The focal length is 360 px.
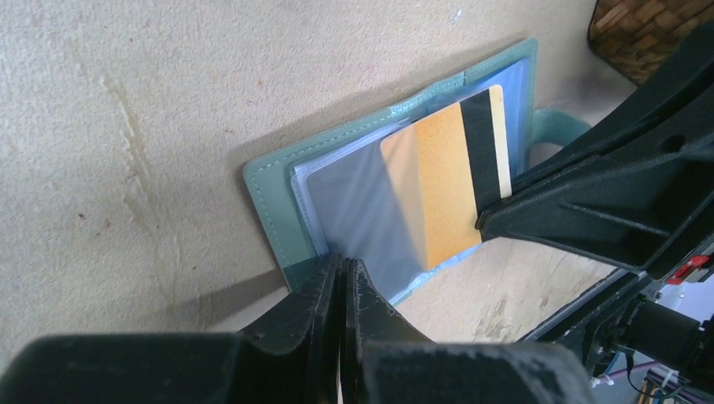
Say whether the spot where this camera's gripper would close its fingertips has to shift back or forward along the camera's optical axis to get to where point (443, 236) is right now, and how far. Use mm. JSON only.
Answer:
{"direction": "forward", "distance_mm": 34}

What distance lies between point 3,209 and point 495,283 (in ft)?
0.82

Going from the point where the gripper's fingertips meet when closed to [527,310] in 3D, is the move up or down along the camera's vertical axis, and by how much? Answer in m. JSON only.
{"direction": "down", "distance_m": 0.064}

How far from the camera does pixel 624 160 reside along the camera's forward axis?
0.15 meters

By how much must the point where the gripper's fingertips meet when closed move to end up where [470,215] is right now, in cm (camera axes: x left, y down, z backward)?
(-6.1, -1.8, -3.1)

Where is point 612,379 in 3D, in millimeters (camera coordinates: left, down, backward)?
(-339, 238, -486)

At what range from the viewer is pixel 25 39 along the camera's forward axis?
3.30 inches

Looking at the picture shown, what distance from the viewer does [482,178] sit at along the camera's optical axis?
0.17 meters

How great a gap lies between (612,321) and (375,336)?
450mm

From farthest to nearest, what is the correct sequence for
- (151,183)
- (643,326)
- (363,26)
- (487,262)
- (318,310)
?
(643,326), (487,262), (363,26), (151,183), (318,310)

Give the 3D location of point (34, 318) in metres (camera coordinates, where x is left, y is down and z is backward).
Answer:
(0.092, 0.032, -0.101)

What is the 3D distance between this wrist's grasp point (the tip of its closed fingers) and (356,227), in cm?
1.7

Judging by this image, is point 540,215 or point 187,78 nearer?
point 187,78

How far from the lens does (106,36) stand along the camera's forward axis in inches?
3.62

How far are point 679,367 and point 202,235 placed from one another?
50.9cm

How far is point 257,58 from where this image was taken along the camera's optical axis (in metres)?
0.12

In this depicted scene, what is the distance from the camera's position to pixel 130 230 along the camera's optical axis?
10.9 cm

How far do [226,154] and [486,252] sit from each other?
173 mm

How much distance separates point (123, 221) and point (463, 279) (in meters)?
0.18

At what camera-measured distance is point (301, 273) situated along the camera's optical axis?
5.74 inches

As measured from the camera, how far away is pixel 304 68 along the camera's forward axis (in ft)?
0.41

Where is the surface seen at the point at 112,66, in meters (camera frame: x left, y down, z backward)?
(0.066, -0.036, -0.094)

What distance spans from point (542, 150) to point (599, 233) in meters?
0.06

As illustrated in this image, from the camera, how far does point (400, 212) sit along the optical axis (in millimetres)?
167

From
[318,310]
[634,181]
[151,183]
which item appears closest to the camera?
[318,310]

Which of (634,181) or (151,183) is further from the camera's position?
(634,181)
